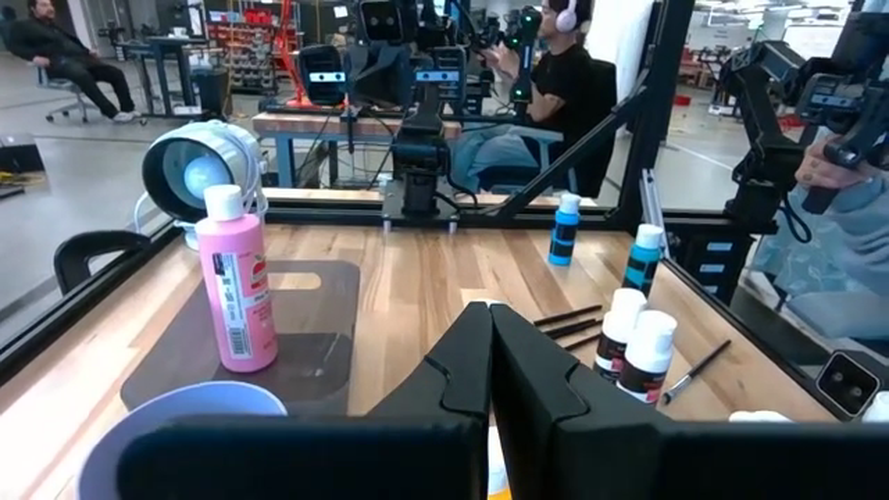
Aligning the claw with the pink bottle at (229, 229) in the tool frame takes 18.3 centimeters to the left and 4.8 centimeters down.
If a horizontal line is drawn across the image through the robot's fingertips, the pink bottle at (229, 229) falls above it.
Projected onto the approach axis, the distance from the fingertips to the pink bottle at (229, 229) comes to 24.2 centimeters.
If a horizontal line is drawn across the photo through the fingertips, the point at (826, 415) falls below it.
